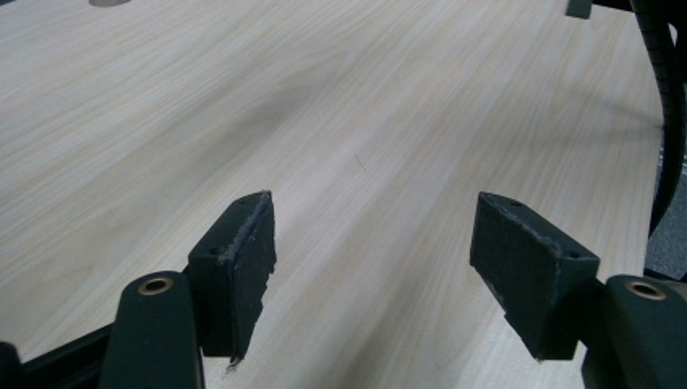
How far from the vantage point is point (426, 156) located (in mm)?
224

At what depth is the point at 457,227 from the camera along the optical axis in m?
0.19

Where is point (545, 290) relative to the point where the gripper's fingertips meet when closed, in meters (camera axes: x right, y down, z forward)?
(0.032, 0.014, -0.040)

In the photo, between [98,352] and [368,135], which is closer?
[98,352]

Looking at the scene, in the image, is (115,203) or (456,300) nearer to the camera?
(456,300)

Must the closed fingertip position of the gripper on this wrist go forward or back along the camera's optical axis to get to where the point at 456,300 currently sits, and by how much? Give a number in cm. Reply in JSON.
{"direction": "forward", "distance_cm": 5.2}

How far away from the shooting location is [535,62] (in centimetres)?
29.0

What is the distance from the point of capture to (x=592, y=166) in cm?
21.7

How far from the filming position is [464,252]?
18.1cm

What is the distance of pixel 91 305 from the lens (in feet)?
0.55

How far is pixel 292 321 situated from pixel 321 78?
0.19 meters

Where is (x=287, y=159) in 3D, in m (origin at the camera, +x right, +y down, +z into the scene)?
(-0.035, -0.022, 0.224)

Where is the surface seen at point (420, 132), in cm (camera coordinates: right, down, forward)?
(5.3, -4.2, 23.8)

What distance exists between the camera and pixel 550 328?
0.238ft

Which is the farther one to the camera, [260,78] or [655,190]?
[260,78]

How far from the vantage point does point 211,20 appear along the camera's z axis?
1.119ft

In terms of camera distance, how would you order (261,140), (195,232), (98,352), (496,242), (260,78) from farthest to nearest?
(260,78), (261,140), (195,232), (496,242), (98,352)

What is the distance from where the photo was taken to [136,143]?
0.23 m

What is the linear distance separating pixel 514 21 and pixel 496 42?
4.8cm

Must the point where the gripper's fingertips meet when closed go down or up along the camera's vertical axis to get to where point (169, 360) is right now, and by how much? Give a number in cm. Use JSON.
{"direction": "down", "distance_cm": 1.8}

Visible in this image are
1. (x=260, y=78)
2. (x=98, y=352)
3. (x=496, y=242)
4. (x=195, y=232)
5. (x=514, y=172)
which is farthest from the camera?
(x=260, y=78)

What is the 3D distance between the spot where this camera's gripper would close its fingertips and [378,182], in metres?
0.10

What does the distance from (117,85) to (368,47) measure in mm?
208

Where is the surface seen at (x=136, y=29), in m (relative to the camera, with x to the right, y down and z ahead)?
(-0.195, -0.156, 0.331)

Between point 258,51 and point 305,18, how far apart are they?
7.0cm

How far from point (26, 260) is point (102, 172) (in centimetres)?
6.3

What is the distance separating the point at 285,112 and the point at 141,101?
0.368 feet
